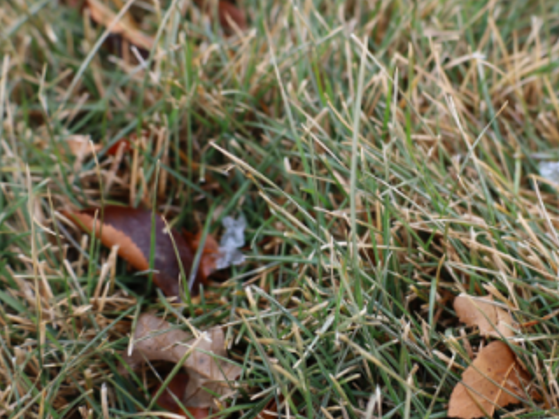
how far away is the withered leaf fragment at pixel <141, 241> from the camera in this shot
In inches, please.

13.5 inches

